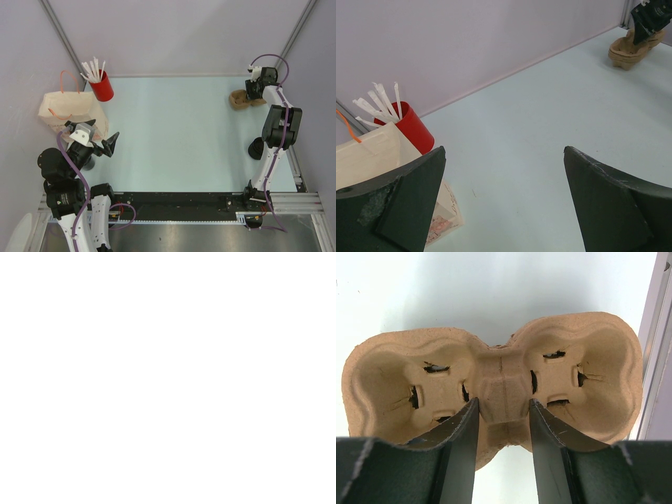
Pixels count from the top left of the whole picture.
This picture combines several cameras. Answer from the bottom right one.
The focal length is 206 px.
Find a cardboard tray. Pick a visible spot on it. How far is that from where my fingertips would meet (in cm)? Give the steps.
Where the fingertips would meet: at (504, 402), depth: about 14.9 cm
Cardboard tray: at (394, 373), depth: about 16.1 cm
Ahead = object depth - fingertip depth = 16.1 - 14.9 = 1.2 cm
Right of the fingertips: about -8.7 cm
Down from the fingertips: about -2.2 cm
Distance = sqrt(ahead^2 + right^2 + down^2) = sqrt(1.2^2 + (-8.7)^2 + (-2.2)^2) = 9.1 cm
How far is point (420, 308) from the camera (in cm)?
19.4
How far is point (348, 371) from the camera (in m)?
0.132
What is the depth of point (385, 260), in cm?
18.5
